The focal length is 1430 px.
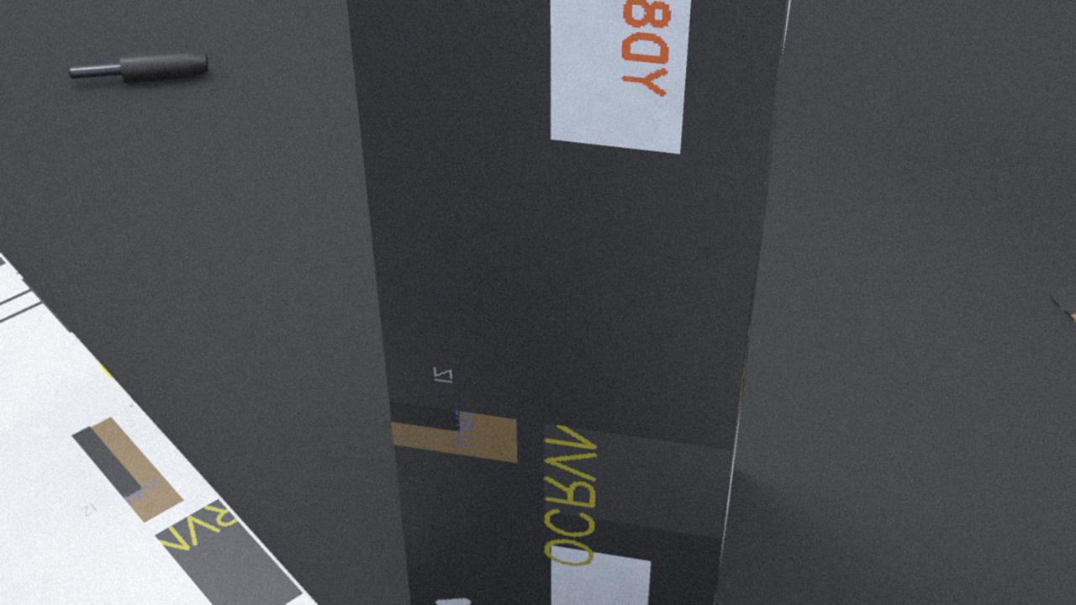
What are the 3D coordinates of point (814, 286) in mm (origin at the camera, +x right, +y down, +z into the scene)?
(79, -5, 412)

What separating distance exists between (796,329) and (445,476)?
0.483ft

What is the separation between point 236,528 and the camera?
0.331 metres

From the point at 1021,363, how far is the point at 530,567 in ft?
0.538

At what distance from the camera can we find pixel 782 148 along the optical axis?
0.464 meters

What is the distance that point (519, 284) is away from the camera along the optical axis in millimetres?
248

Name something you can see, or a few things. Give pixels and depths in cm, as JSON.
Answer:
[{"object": "plug", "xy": [149, 66], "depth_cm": 49.0}]

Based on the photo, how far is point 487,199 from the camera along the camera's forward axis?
0.777 feet

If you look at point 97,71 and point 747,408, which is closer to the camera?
point 747,408

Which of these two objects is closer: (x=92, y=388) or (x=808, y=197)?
(x=92, y=388)

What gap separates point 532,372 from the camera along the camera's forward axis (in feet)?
0.857

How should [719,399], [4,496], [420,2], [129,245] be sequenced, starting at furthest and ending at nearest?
[129,245] > [4,496] > [719,399] > [420,2]

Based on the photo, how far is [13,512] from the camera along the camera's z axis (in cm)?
33.5

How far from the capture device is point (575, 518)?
0.937ft

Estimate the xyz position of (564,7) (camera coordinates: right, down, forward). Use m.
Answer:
(0.004, -0.043, 0.210)

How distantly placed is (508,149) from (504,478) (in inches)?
3.11

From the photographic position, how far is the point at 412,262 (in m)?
0.250
